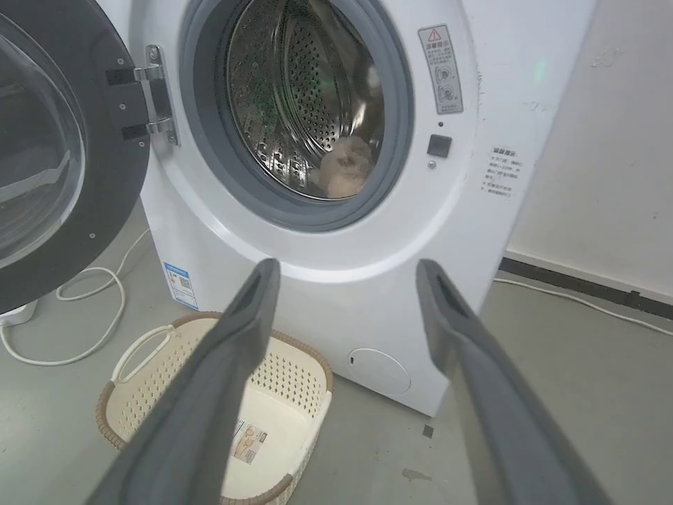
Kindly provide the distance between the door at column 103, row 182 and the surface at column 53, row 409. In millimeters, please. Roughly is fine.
about 438mm
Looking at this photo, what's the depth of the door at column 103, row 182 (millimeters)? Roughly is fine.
about 478mm
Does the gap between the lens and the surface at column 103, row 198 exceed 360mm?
yes
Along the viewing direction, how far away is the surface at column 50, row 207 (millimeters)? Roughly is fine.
about 390mm
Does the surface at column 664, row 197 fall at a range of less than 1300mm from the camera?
yes
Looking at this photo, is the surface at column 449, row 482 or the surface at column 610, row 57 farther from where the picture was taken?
the surface at column 610, row 57
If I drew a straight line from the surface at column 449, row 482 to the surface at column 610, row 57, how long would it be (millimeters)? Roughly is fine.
about 830mm
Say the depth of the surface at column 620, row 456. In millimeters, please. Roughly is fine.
about 570mm
